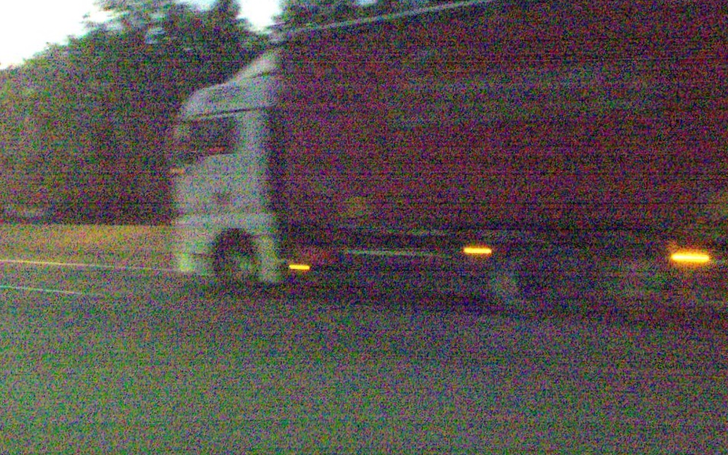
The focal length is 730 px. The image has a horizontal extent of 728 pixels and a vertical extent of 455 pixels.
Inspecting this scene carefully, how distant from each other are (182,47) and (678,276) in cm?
5057

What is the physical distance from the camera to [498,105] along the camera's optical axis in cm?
943

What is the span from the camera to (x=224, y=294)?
458 inches

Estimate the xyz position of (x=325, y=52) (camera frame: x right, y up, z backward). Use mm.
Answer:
(-650, 2771, -11865)

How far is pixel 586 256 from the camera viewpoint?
9.00m

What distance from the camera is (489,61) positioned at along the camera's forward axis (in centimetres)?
946

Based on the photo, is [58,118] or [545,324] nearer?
[545,324]

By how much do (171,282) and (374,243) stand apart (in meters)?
4.26

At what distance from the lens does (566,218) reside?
908 cm

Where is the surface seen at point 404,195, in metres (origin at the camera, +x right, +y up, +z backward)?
(0.56, 0.44, -10.20)

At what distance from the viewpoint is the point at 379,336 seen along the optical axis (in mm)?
8107

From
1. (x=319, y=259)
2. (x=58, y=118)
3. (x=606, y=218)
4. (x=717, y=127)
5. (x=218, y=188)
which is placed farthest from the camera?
(x=58, y=118)

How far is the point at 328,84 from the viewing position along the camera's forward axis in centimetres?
1115

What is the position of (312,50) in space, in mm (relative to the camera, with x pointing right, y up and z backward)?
(-813, 2673, -11352)

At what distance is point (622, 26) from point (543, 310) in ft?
12.1

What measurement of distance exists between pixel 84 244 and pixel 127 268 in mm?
8185

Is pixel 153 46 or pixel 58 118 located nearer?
pixel 153 46

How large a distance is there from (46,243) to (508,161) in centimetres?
1957

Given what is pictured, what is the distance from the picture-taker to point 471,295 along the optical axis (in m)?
11.6

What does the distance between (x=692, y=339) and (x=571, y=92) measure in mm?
3062

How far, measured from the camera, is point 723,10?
809 centimetres

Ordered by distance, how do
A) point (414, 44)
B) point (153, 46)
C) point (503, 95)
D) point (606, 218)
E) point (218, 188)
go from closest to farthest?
point (606, 218), point (503, 95), point (414, 44), point (218, 188), point (153, 46)

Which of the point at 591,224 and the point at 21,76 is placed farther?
the point at 21,76
